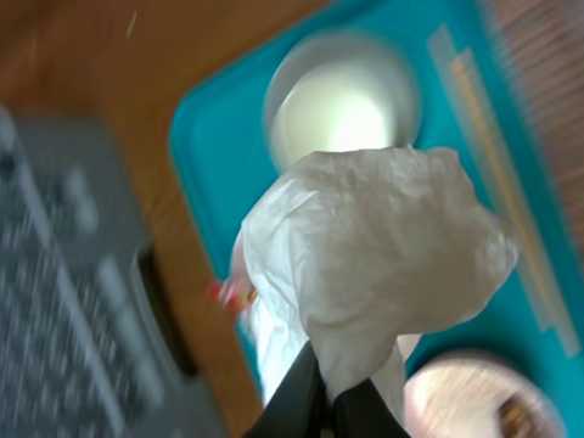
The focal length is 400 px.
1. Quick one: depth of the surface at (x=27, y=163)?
388mm
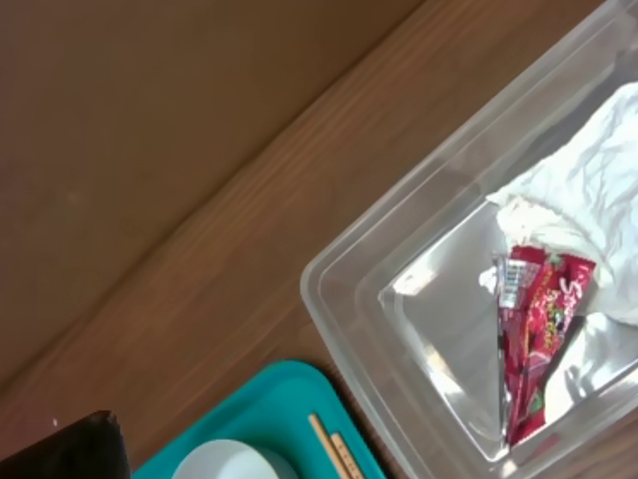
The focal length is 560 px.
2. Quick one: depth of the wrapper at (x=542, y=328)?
343mm
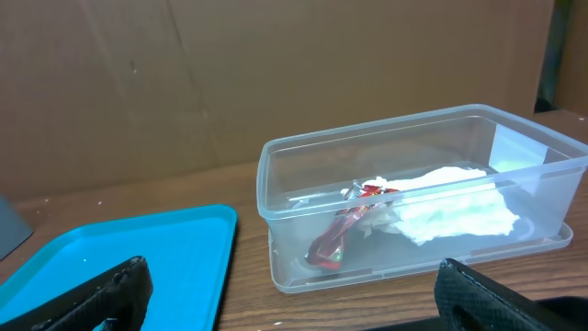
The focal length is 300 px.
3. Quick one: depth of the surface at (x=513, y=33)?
558mm
